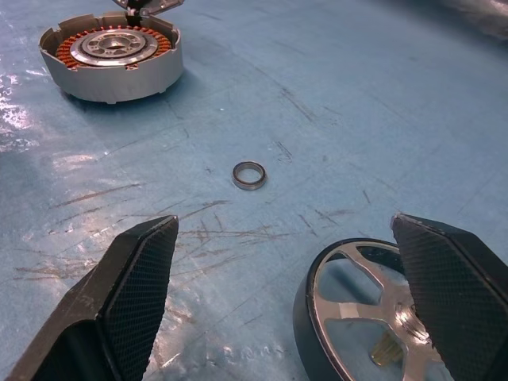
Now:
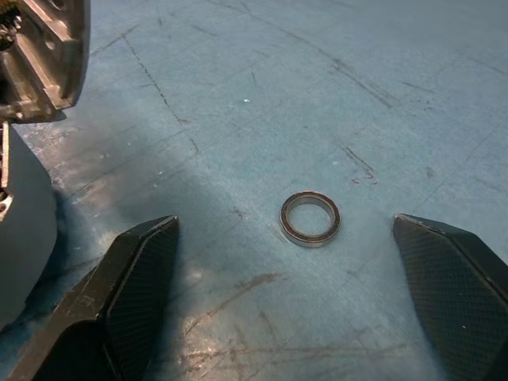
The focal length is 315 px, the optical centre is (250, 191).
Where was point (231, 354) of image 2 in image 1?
[198, 231]
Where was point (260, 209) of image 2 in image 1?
[222, 169]
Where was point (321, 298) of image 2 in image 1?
[248, 212]
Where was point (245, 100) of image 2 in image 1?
[221, 109]
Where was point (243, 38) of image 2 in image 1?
[224, 69]
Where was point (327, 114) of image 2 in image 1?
[271, 122]
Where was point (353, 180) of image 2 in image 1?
[278, 159]
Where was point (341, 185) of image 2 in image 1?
[271, 161]
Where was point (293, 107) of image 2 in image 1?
[250, 116]
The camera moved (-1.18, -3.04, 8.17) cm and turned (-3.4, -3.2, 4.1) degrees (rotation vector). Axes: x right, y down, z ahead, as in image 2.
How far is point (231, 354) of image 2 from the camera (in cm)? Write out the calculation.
Same point in image 1: (198, 231)
Lens distortion: small
Without the rotation = (198, 231) rotated by (3.4, 3.2, -4.1) degrees = (218, 215)
Shift in y = 215 - 354 = -139 px
Pixels from centre = 215 - 191 = 24 px
Depth = (focal length * move down - pixels from centre * move ahead) / shift = (315 * (-3.04) - 24 * 8.17) / (-139) = (-957.6 - 196.08) / (-139) = -1153.68 / (-139) = 8.3 cm
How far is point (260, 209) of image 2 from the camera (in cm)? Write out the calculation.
Same point in image 1: (222, 169)
Lens distortion: small
Without the rotation = (222, 169) rotated by (3.4, 3.2, -4.1) degrees = (237, 152)
Shift in y = 152 - 209 = -57 px
Pixels from centre = 152 - 191 = -39 px
Depth = (focal length * move down - pixels from centre * move ahead) / shift = (315 * (-3.04) - (-39) * 8.17) / (-57) = (-957.6 - (-318.63)) / (-57) = -638.97 / (-57) = 11.2 cm
